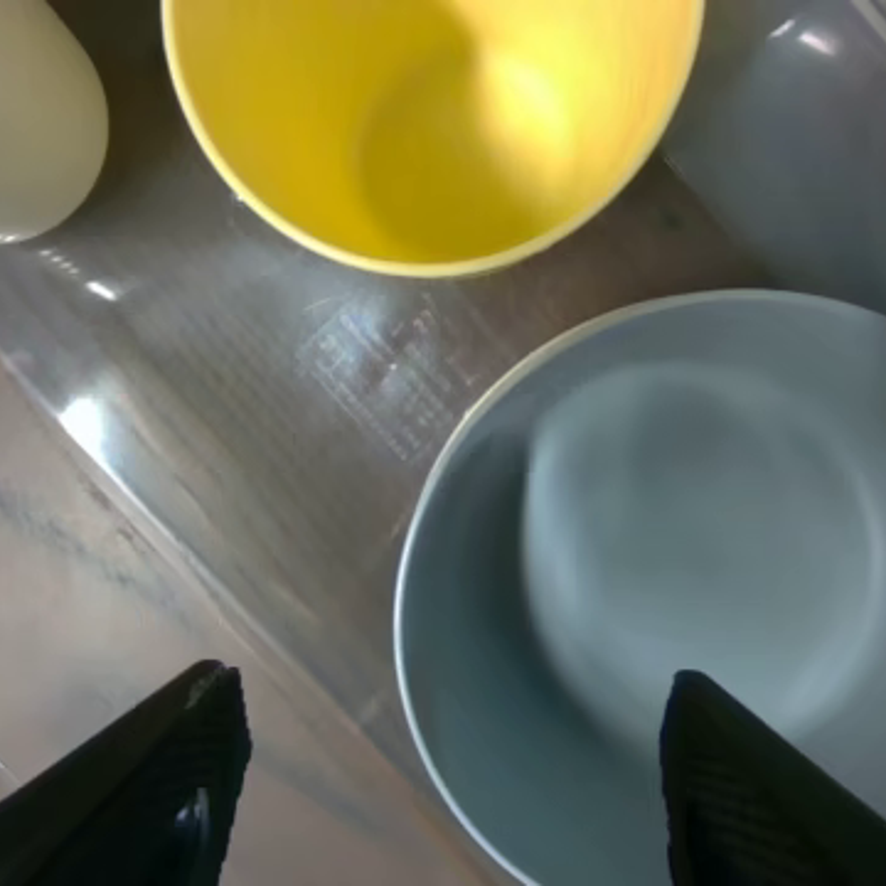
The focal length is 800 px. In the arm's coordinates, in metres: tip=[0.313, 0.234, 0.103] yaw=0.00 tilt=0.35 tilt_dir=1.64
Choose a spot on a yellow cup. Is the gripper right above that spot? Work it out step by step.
Yellow cup: pixel (427, 126)
Going straight down, the gripper lands at: (453, 567)
Error right in the picture ≈ -0.008 m
Error up in the picture ≈ 0.103 m
Picture right, in the arm's axes = (cos(yaw), sin(yaw)) = (cos(0.00), sin(0.00)) = (1.000, 0.000)
Picture up, in the arm's axes = (-sin(yaw), cos(yaw)) = (0.000, 1.000)
Move = error right × picture right + error up × picture up = -0.008 × (1.000, 0.000) + 0.103 × (0.000, 1.000) = (-0.008, 0.103) m
Goal = tip + move = (0.313, 0.234) + (-0.008, 0.103) = (0.305, 0.337) m
Length of the move = √((-0.008)² + 0.103²) = 0.103 m
Lined up (within 0.02 m)? 0.103 ≥ 0.02, so no
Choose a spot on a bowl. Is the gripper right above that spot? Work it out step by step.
Bowl: pixel (742, 500)
Going straight down, the gripper lands at: (453, 567)
Error right in the picture ≈ 0.073 m
Error up in the picture ≈ 0.011 m
Picture right, in the arm's axes = (cos(yaw), sin(yaw)) = (cos(0.00), sin(0.00)) = (1.000, 0.000)
Picture up, in the arm's axes = (-sin(yaw), cos(yaw)) = (0.000, 1.000)
Move = error right × picture right + error up × picture up = 0.073 × (1.000, 0.000) + 0.011 × (0.000, 1.000) = (0.073, 0.011) m
Goal = tip + move = (0.313, 0.234) + (0.073, 0.011) = (0.386, 0.245) m
Length of the move = √(0.073² + 0.011²) = 0.074 m
Lined up (within 0.02 m)? 0.074 ≥ 0.02, so no
